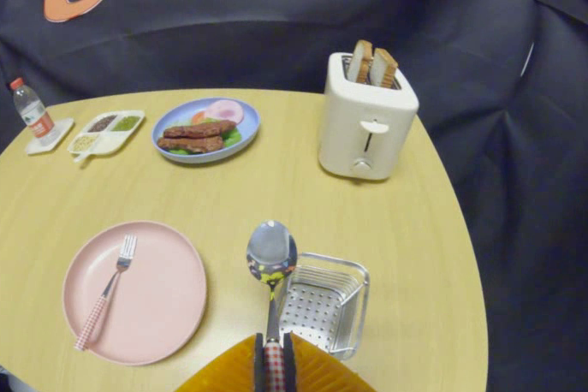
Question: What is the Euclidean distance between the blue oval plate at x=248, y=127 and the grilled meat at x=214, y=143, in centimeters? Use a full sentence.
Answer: In the real scene, the blue oval plate at x=248, y=127 and the grilled meat at x=214, y=143 are separated by 9.7 centimetres, point to point.

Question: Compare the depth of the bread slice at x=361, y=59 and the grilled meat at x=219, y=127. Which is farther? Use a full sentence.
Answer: Between the bread slice at x=361, y=59 and the grilled meat at x=219, y=127, the object deeper in the scene is the grilled meat.

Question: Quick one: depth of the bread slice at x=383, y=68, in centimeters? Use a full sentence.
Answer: In camera coordinates, the bread slice at x=383, y=68 has a depth of 33.4 centimetres.

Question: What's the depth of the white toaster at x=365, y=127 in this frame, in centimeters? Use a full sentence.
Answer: The distance from the camera to the white toaster at x=365, y=127 comes out to 31.5 centimetres.

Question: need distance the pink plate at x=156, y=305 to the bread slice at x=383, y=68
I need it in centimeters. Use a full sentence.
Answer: From the pink plate at x=156, y=305 to the bread slice at x=383, y=68 it is 48.5 centimetres.

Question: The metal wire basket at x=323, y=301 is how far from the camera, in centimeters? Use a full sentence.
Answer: The distance from the camera to the metal wire basket at x=323, y=301 comes out to 30.1 centimetres.

